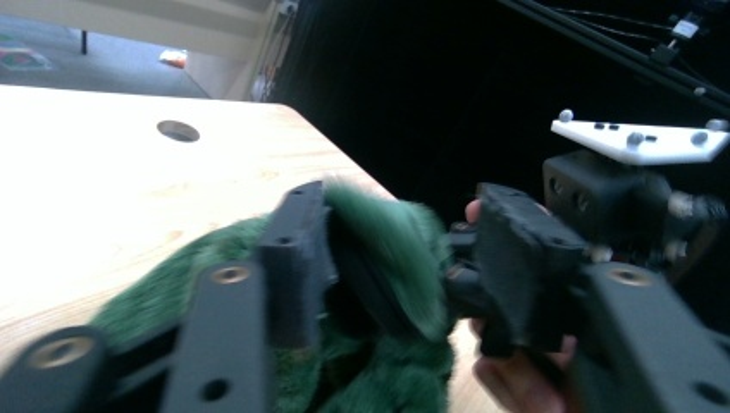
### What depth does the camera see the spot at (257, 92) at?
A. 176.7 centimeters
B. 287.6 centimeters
A.

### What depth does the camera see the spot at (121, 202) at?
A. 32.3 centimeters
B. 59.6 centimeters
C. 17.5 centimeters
A.

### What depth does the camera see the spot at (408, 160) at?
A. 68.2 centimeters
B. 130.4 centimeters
B.

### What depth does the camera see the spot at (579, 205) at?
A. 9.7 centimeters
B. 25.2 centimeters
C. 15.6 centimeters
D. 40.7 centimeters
C.

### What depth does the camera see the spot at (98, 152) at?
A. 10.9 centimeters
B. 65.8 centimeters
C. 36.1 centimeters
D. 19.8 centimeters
C.

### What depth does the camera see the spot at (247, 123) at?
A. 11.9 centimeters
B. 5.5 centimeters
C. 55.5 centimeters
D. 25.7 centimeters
C.

